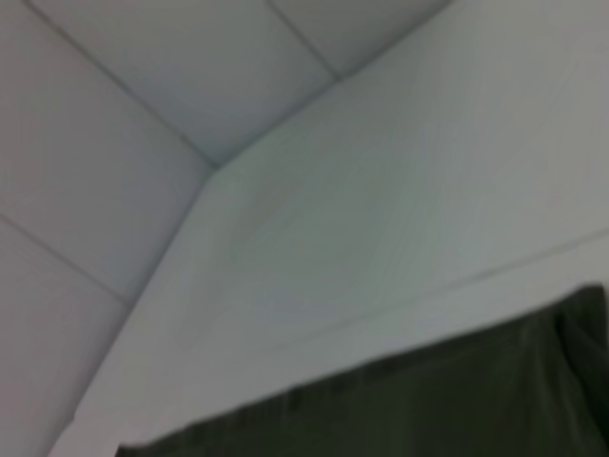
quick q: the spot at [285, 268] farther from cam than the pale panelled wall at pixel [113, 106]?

no

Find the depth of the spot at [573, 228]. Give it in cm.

Its depth is about 36.9 centimeters.

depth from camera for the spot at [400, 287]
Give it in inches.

Somewhere near 18.2 inches.

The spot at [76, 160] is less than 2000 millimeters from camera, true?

yes

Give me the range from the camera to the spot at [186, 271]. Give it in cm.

That's 92.0 centimeters.

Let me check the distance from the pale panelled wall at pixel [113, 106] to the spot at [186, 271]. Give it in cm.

It's about 42.3 centimeters.

